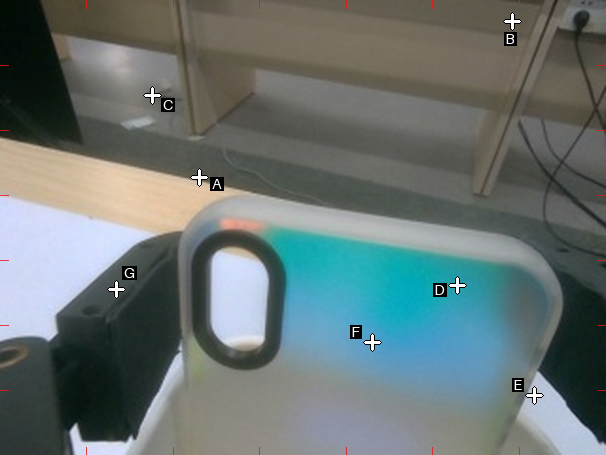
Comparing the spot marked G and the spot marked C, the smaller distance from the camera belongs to the spot marked G.
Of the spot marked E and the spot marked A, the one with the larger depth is the spot marked A.
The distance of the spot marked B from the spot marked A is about 1.137 m.
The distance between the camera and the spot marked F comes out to 0.078 m.
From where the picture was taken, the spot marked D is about 0.072 m away.
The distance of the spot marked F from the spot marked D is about 0.019 m.
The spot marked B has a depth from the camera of 1.190 m.
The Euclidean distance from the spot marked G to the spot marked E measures 0.230 m.
